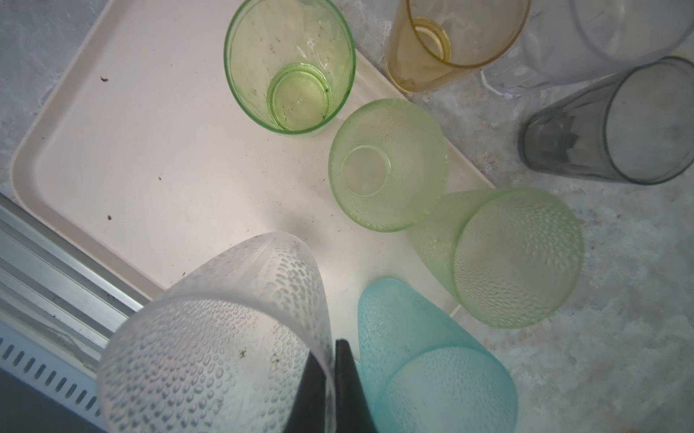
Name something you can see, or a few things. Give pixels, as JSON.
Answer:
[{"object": "frosted dimpled glass", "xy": [210, 337]}]

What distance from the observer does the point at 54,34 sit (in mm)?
199

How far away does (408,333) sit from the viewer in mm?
141

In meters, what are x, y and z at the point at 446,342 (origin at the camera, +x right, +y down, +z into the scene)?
(0.061, 0.062, 0.127)

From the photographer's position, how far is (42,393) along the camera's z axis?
0.239 meters

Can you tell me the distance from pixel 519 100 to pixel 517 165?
56 mm

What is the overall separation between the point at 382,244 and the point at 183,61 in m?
0.229

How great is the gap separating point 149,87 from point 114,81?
0.027m

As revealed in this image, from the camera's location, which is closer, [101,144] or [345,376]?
[345,376]

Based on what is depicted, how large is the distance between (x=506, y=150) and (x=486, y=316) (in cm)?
16.4

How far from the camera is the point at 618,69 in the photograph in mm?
144

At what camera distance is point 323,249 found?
0.232 m

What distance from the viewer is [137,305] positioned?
0.235 m

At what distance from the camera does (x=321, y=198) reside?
226 mm

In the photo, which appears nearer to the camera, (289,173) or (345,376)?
(345,376)

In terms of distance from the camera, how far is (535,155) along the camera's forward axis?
0.213m

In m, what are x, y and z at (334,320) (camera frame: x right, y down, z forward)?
(0.005, 0.098, 0.243)

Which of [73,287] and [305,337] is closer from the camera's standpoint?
[305,337]
